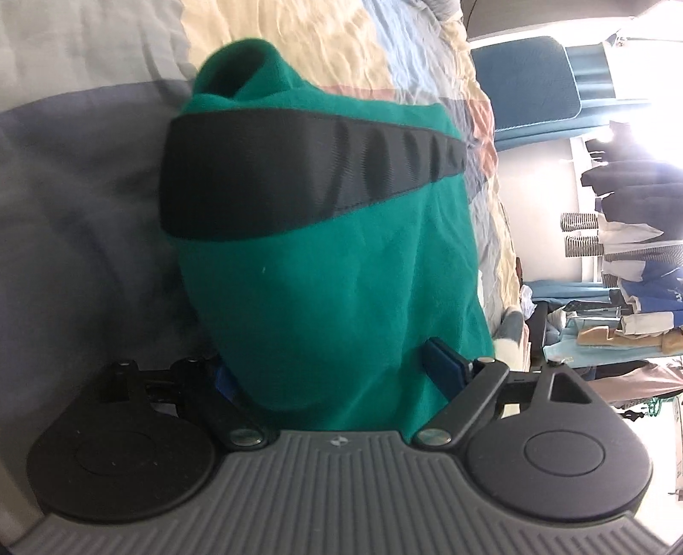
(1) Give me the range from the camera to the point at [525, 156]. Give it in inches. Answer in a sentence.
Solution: The point at [525, 156] appears at a camera distance of 75.0 in.
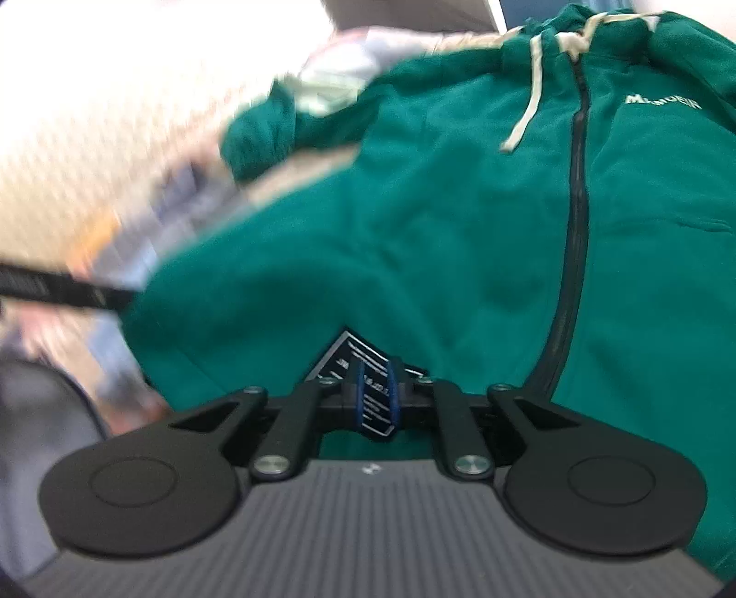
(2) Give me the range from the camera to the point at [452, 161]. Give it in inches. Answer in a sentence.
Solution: The point at [452, 161] appears at a camera distance of 11.5 in.
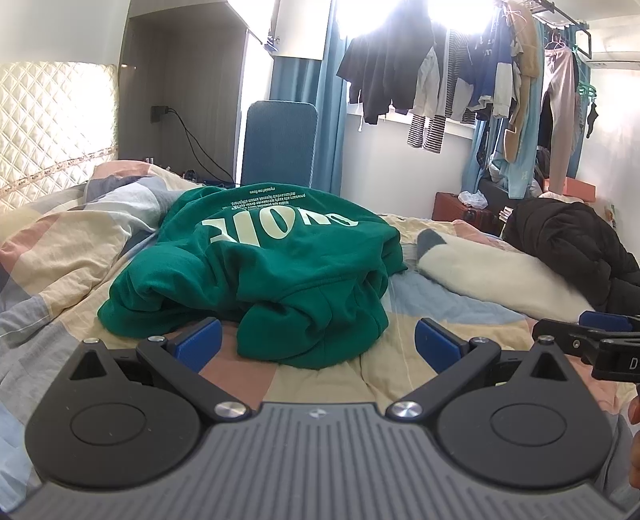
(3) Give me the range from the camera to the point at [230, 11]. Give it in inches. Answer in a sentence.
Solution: The point at [230, 11] appears at a camera distance of 37.6 in.
